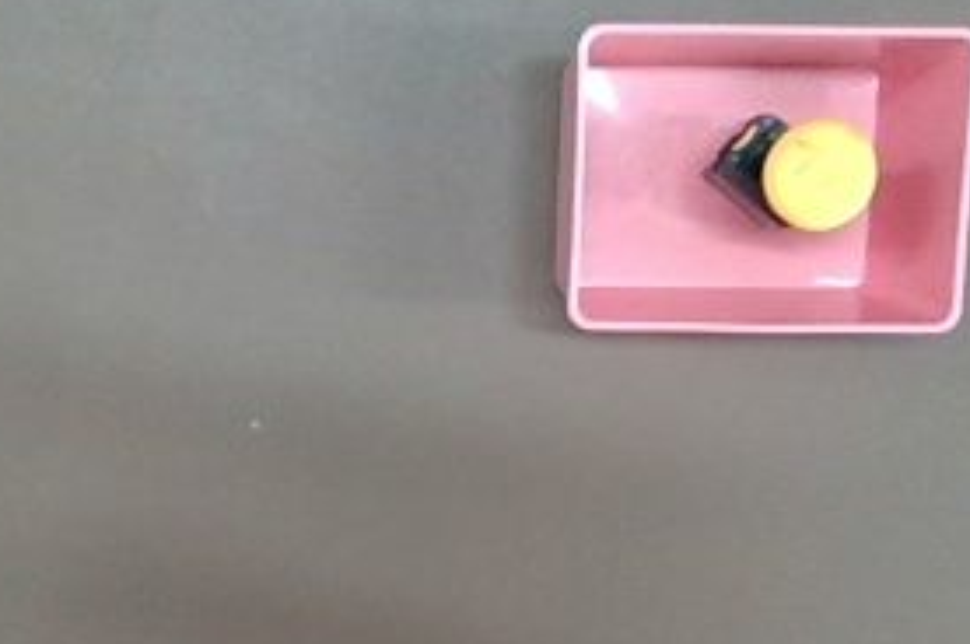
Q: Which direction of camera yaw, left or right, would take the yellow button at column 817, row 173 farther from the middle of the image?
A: left
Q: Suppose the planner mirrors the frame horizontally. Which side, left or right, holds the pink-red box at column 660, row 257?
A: left
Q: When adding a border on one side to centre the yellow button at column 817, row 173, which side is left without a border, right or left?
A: left
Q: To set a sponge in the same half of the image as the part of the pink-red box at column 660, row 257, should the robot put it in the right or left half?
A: right
